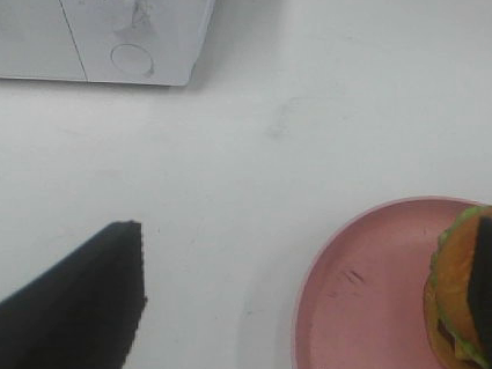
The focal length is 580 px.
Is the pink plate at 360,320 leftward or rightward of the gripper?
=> right
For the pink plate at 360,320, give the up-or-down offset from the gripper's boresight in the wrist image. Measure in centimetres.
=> 20.2 centimetres down
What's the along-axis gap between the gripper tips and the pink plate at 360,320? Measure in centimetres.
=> 21.7 centimetres
